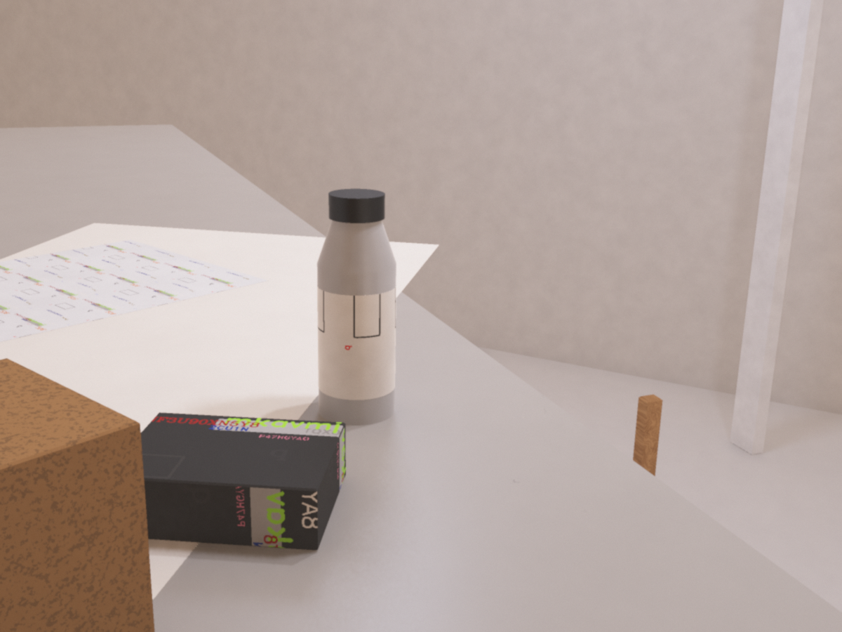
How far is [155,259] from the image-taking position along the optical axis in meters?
0.878

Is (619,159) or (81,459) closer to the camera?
(81,459)

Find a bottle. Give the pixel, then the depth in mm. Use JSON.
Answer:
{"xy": [356, 311], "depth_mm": 515}

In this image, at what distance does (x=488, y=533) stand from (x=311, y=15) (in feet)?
10.586

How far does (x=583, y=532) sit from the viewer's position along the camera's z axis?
16.85 inches

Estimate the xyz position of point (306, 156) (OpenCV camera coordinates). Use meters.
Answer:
(-0.417, -0.584, 3.571)

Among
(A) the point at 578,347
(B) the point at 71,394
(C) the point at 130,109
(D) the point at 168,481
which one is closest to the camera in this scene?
(B) the point at 71,394

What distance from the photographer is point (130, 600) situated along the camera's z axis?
0.326m

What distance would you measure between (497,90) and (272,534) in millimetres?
2886

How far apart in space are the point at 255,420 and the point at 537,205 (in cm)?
279.5

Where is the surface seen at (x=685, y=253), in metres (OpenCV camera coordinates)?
(0.814, -0.193, 3.001)

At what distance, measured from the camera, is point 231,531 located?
0.409 m

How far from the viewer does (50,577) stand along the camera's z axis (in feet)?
0.988

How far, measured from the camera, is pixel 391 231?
3481mm

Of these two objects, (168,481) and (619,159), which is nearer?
(168,481)

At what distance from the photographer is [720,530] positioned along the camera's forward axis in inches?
17.01

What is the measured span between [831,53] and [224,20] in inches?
82.48

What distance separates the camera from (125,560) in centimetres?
32.2
